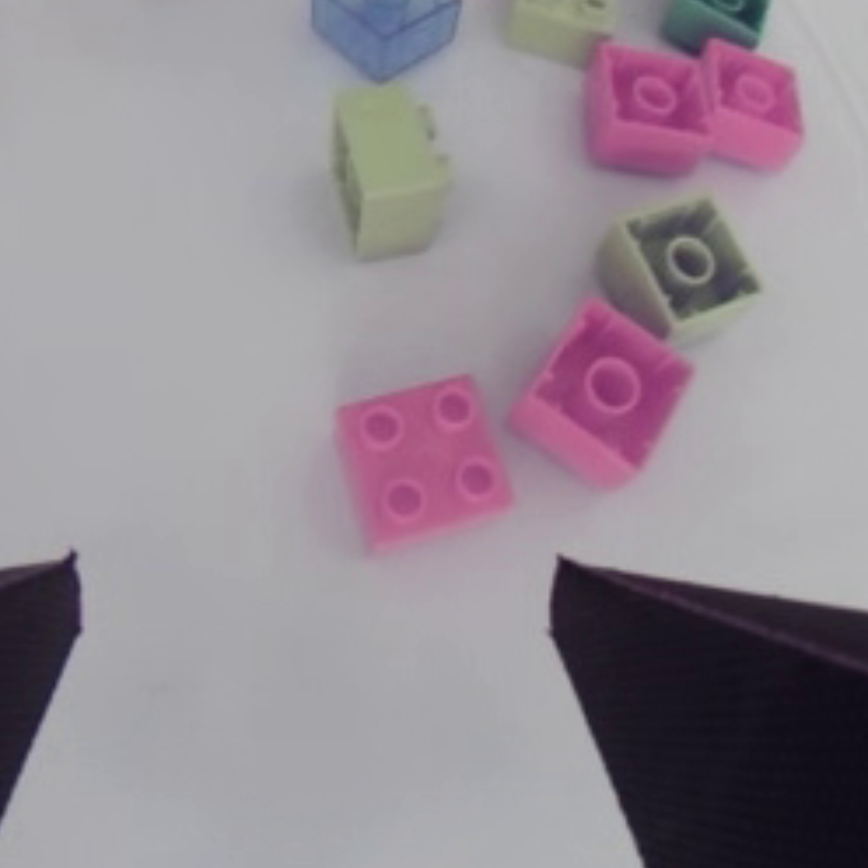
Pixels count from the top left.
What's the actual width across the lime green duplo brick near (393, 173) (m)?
It's about 0.025 meters across.
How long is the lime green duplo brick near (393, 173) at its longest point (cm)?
That's around 4.3 centimeters.
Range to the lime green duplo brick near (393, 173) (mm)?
The lime green duplo brick near (393, 173) sits about 178 millimeters away.
